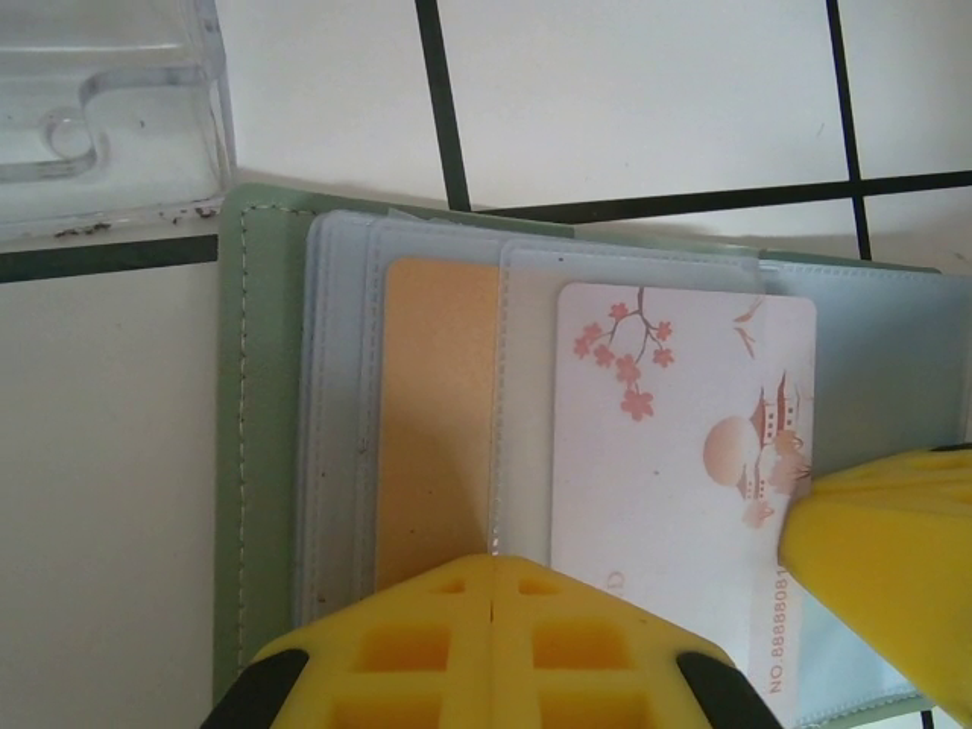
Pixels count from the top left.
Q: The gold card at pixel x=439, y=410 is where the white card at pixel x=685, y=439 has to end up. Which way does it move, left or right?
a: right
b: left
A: b
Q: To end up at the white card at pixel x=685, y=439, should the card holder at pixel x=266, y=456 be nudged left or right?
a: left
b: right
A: b
